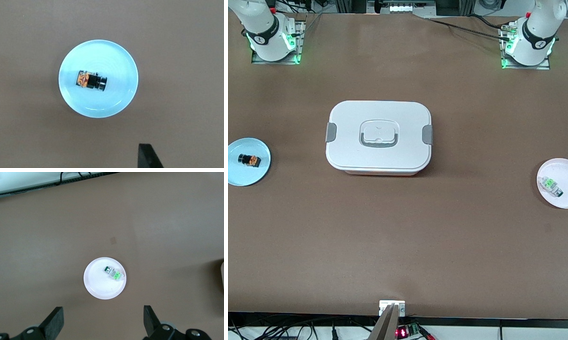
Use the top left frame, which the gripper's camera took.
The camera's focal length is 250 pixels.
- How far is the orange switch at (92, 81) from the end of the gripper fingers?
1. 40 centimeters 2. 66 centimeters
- 1
